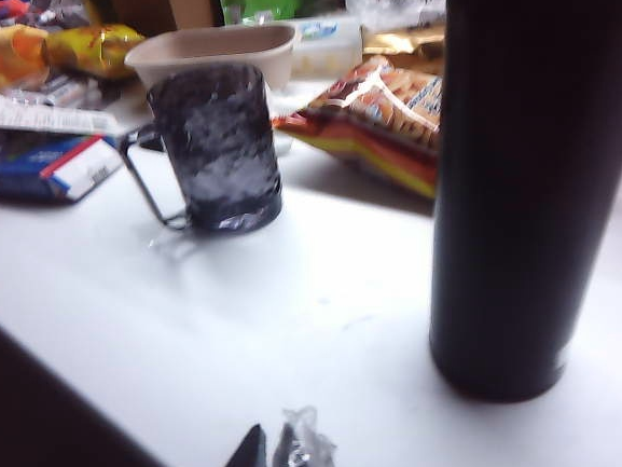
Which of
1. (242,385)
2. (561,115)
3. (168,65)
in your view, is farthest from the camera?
(168,65)

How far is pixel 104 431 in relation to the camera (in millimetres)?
239

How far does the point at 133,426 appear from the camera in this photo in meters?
0.238

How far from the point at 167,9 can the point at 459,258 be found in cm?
56.3

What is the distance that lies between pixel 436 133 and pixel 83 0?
62.5 cm

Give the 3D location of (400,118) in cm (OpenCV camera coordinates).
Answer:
(6.3, -8.1, 34.2)

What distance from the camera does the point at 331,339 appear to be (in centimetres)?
26.5

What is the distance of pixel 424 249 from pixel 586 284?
5.13 inches

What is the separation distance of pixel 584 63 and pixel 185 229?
0.288m

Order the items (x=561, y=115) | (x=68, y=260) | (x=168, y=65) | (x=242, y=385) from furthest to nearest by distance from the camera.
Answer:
(x=168, y=65) > (x=68, y=260) > (x=242, y=385) > (x=561, y=115)

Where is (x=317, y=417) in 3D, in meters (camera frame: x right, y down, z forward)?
(0.003, 0.086, 0.228)

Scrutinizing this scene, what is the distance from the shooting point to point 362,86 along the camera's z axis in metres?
0.365

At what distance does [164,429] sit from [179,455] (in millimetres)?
17

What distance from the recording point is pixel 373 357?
252 mm

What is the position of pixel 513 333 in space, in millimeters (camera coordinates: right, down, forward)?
(81, 40, 196)

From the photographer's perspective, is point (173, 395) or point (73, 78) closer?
point (173, 395)

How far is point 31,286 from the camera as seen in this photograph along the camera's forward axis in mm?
334

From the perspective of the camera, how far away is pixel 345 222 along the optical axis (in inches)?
13.69

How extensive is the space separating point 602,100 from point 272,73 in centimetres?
41.1

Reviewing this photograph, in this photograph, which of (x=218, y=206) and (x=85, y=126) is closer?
(x=218, y=206)

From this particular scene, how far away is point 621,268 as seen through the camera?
11.05 inches

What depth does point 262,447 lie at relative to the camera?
0.674 feet

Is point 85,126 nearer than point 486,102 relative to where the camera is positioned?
No
